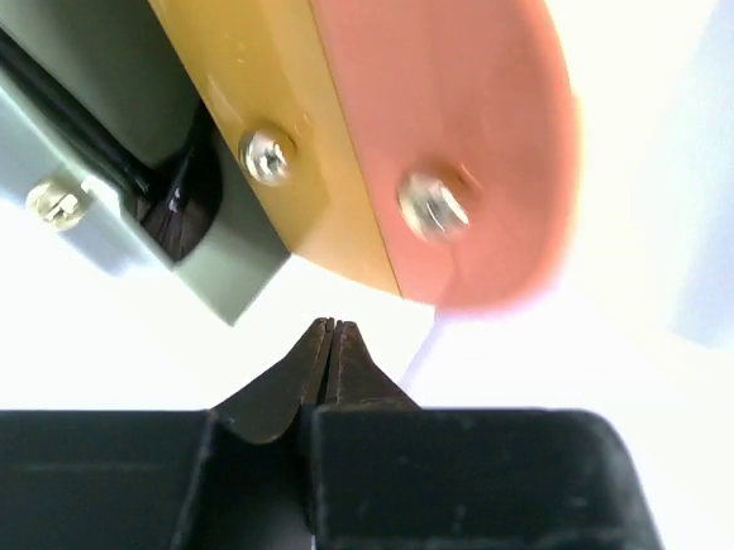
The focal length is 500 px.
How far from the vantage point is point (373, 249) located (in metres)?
0.230

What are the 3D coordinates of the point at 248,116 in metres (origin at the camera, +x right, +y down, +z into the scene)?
(-0.047, -0.063, 0.196)

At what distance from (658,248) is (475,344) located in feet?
1.082

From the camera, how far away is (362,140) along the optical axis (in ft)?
0.562

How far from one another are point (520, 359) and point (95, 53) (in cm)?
73.1

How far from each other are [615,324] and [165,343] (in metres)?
0.689

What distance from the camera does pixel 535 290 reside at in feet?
0.614

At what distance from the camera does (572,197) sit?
0.469 ft

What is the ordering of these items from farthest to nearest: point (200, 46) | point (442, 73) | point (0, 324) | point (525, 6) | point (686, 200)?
point (686, 200) → point (0, 324) → point (200, 46) → point (442, 73) → point (525, 6)

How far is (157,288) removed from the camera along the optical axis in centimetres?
34.6

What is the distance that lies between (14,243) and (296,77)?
0.196 meters

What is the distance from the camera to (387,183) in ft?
0.600

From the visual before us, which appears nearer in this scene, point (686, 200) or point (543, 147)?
point (543, 147)

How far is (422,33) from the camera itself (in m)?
0.125

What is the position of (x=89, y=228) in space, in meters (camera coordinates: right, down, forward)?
(-0.165, -0.028, 0.289)

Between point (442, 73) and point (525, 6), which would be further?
point (442, 73)

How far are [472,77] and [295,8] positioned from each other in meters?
0.055

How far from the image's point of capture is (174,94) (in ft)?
0.881

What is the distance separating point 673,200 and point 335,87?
0.496 m

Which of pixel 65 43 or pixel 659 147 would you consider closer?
pixel 65 43

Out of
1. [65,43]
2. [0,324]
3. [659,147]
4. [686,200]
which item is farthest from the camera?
[686,200]

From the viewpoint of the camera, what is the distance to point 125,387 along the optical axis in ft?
1.156

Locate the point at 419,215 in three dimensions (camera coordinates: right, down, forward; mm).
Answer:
(17, -19, 164)
